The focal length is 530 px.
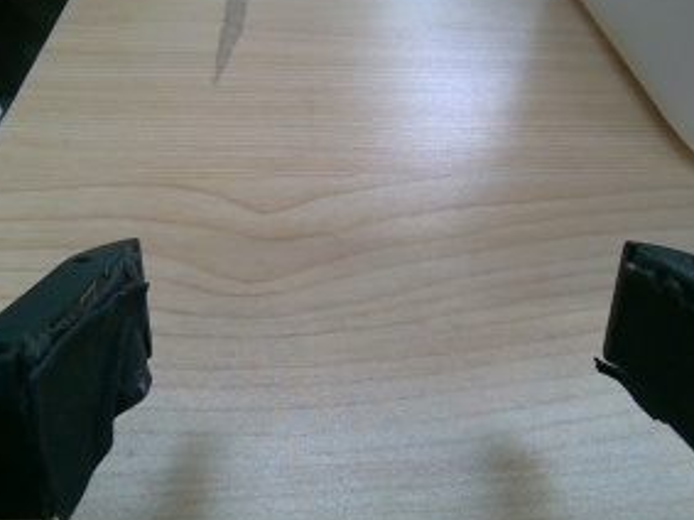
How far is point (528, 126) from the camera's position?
0.615 feet

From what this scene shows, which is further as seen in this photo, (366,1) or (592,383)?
(366,1)

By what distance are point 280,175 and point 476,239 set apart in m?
0.062

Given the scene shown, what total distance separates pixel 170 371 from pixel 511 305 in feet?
0.282

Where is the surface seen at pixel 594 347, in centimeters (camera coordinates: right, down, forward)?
(6.0, 2.1, 13.3)

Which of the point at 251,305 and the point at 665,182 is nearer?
the point at 251,305

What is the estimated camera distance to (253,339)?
0.128 metres

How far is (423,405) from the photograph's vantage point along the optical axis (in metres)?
0.120

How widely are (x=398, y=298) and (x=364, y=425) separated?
3.6 cm

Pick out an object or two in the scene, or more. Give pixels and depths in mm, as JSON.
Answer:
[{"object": "tabletop", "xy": [356, 148], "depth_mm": 175}]

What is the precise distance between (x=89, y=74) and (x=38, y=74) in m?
0.019

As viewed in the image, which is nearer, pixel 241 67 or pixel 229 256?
pixel 229 256

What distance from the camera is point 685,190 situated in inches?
6.71

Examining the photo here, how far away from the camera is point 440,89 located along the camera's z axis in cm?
19.9

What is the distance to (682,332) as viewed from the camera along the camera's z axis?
0.080 metres

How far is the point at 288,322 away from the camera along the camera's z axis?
0.131 m

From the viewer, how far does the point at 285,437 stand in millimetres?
113

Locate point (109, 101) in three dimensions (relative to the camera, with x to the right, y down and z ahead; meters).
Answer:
(-0.084, -0.056, 0.184)
